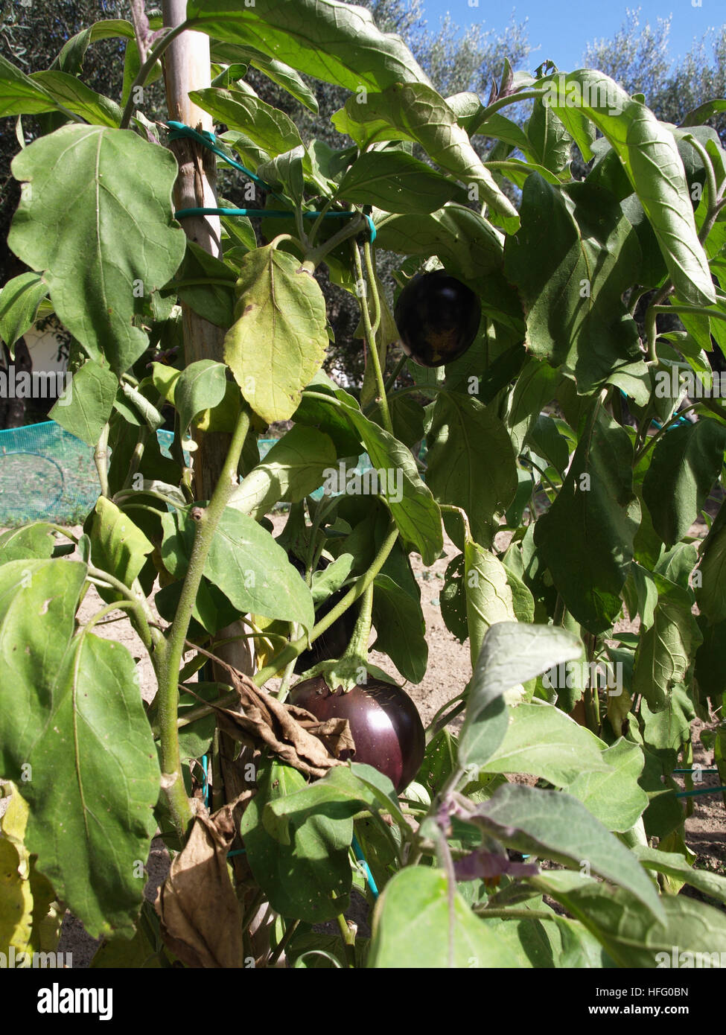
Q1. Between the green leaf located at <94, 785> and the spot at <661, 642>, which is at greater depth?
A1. The spot at <661, 642>

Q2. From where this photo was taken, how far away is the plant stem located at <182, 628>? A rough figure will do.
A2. 60 centimetres

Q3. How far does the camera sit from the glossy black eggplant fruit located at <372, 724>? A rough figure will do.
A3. 70 centimetres

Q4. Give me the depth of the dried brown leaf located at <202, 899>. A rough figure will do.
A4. 62 centimetres

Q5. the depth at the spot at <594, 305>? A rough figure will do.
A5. 72 centimetres

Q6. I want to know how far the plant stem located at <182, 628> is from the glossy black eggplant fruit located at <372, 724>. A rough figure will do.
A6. 17 centimetres

